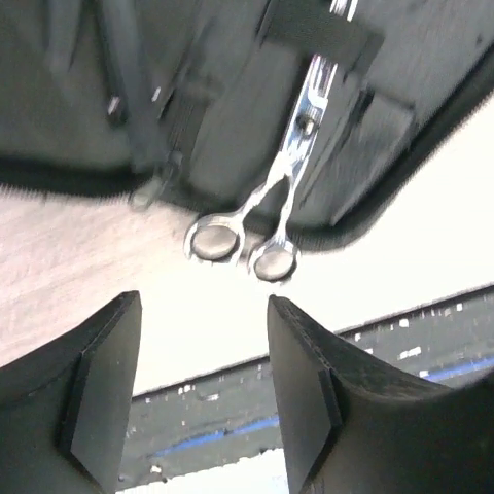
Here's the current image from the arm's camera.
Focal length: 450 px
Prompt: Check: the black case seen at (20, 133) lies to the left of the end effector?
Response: yes

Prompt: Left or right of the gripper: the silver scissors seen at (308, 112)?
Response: right

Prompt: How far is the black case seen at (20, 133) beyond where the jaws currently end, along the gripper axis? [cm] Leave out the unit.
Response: 6.5

